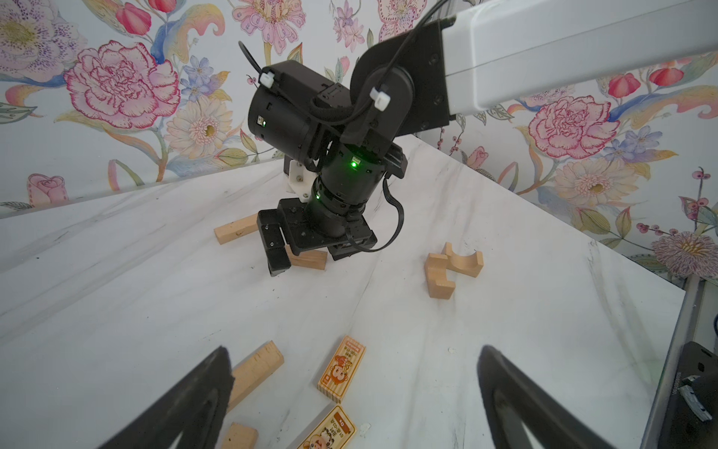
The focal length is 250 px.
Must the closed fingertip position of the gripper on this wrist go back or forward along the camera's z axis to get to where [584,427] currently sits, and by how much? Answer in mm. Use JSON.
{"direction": "back", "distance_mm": 34}

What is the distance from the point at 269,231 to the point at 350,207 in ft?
0.32

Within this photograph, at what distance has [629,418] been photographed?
28.8 cm

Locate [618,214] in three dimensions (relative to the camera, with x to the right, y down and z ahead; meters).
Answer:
(0.573, -0.007, 0.547)

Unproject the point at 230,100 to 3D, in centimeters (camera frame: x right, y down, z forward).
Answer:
(-27.4, -24.0, 55.1)

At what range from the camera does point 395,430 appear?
255 millimetres

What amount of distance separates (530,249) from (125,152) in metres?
0.80

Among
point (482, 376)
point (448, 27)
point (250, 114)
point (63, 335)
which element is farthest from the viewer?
point (63, 335)

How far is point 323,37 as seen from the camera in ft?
1.98

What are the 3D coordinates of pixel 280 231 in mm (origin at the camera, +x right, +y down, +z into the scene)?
(-84, 14, 285)

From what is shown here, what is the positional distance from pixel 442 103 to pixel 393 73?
0.04m

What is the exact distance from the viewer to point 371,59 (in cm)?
17.1

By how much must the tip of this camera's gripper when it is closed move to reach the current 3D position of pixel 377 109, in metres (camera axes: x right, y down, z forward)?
(0.016, -0.119, 0.077)

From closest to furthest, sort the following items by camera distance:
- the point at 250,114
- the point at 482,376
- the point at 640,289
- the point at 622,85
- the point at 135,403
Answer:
1. the point at 482,376
2. the point at 250,114
3. the point at 135,403
4. the point at 640,289
5. the point at 622,85

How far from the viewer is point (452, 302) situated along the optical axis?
37.6 cm

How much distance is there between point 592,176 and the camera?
56.4 cm

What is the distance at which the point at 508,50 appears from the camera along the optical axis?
0.487ft

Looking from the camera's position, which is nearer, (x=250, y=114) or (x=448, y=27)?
(x=448, y=27)

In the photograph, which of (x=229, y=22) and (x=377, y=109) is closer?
(x=377, y=109)

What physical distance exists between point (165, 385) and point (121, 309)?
0.394 ft

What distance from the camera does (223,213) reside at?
46.2 centimetres

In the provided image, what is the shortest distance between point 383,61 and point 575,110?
623 millimetres

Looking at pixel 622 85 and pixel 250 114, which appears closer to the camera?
pixel 250 114

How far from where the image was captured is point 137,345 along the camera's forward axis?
0.29m

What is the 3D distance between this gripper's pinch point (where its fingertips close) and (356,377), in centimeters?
22.6

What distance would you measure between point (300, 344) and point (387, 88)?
27.9cm

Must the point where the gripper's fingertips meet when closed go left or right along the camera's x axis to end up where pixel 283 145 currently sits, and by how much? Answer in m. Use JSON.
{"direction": "left", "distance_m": 0.062}
